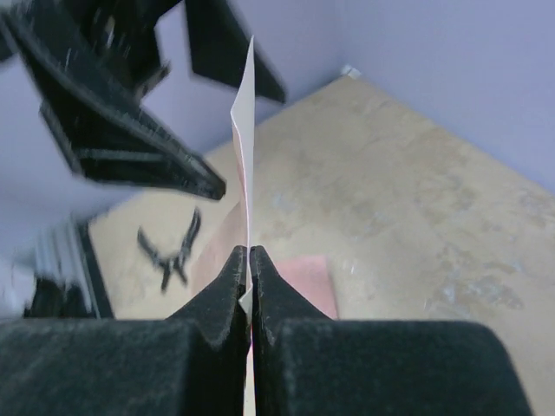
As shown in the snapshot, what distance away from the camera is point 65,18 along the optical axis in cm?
15.4

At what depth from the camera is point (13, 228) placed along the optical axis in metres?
0.761

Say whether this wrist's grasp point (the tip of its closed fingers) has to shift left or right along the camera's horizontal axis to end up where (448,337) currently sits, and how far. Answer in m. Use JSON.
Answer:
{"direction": "right", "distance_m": 0.027}

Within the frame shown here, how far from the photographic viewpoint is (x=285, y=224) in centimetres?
68.3

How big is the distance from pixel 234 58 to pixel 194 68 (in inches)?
1.41

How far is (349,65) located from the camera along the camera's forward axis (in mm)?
929

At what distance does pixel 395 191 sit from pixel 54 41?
1.997 feet

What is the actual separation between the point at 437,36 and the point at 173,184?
62.1 cm

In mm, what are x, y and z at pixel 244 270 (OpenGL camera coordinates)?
(-12, -22, -133)

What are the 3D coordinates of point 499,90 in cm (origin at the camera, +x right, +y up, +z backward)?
(34.4, 18.3, -60.7)

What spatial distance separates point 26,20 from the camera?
140 millimetres

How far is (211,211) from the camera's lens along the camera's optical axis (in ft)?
2.430

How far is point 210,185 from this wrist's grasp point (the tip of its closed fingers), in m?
0.069

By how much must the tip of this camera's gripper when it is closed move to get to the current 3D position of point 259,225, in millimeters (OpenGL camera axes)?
(-22, -5, -546)

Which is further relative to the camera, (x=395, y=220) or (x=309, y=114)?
(x=309, y=114)

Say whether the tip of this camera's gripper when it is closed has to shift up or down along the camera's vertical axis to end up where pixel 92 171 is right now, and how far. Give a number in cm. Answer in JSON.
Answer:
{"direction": "up", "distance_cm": 4.9}

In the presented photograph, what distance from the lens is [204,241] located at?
27.50 inches

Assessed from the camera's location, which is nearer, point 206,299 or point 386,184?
point 206,299

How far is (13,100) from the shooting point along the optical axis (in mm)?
618

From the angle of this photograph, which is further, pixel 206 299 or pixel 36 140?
pixel 36 140

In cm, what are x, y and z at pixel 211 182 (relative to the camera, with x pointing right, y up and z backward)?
(-3.5, 1.3, -19.7)

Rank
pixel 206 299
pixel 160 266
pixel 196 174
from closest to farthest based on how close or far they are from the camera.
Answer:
pixel 206 299
pixel 196 174
pixel 160 266

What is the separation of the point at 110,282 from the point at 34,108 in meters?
0.342

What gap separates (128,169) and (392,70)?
72.2 cm

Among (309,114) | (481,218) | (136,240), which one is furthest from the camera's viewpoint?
(309,114)

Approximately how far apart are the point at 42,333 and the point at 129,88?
0.223 m

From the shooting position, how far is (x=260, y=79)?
0.247m
